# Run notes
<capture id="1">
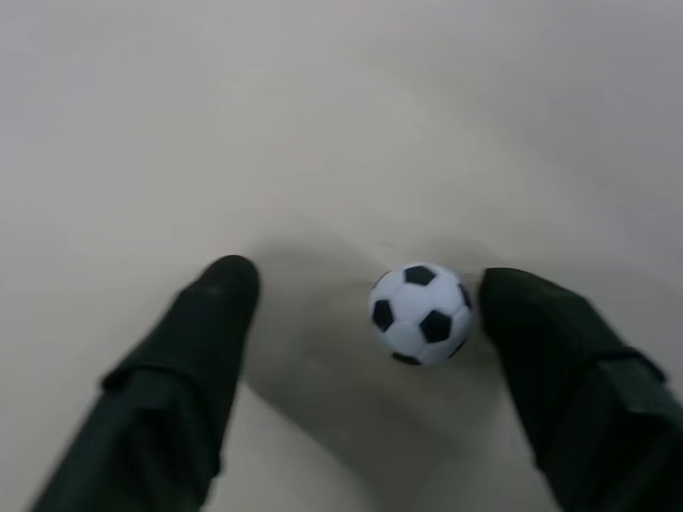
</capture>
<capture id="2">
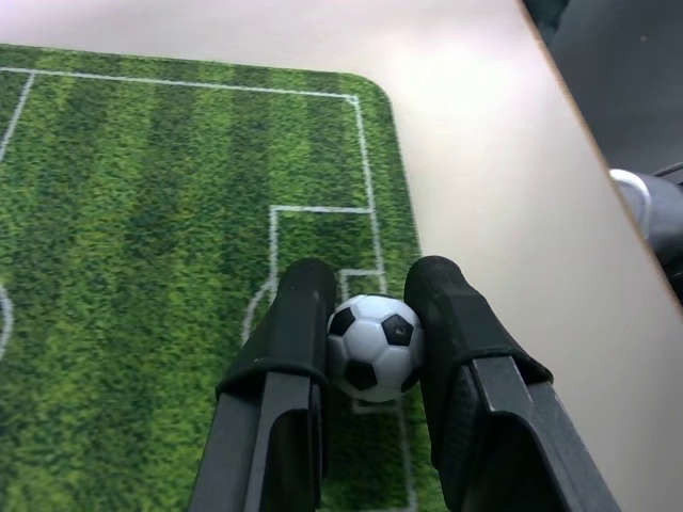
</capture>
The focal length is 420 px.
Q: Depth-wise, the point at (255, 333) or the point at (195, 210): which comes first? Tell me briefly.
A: The point at (255, 333) is closest.
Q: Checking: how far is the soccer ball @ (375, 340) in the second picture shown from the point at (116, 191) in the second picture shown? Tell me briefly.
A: My estimate is 8.3 cm.
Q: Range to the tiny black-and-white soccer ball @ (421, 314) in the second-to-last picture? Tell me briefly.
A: 8.2 cm from the camera.
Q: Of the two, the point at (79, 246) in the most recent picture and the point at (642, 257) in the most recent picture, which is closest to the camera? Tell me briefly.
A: Going with the point at (79, 246) in the most recent picture.
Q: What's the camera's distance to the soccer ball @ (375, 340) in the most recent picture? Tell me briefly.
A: Somewhere near 7.9 cm.
